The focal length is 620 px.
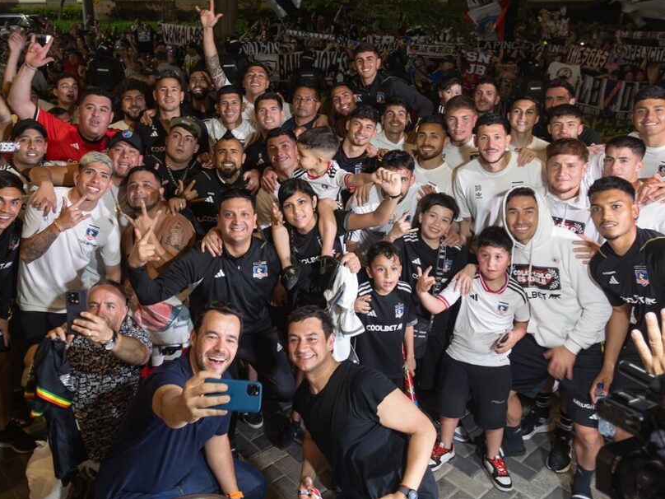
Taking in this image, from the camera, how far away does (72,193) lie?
495 centimetres

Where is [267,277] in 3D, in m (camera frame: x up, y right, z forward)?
(-0.23, -0.52, 4.96)

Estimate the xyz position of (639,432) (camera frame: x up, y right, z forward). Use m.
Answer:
(-0.64, 1.07, 2.25)

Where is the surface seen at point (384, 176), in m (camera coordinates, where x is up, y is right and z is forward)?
(0.54, 0.38, 4.66)

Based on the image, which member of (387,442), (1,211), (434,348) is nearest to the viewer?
(387,442)

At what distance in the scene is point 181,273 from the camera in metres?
4.68

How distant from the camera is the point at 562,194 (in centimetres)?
514

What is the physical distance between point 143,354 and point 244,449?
1.47 meters

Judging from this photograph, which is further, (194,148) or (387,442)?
(194,148)

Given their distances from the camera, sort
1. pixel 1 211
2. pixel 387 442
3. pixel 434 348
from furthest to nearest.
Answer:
pixel 434 348 > pixel 1 211 > pixel 387 442

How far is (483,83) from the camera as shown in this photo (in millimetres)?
7114

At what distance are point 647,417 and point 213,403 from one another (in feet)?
5.34

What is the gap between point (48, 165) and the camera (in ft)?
18.0

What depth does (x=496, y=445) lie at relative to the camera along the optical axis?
15.9 ft

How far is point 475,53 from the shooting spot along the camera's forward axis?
553 inches

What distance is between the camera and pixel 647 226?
4.99 metres

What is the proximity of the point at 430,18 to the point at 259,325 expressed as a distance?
9895mm

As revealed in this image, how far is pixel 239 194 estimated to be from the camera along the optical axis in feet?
15.4

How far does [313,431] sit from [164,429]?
87 centimetres

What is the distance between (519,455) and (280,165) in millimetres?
3139

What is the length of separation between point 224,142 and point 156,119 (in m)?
1.68

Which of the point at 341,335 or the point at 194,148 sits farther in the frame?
the point at 194,148
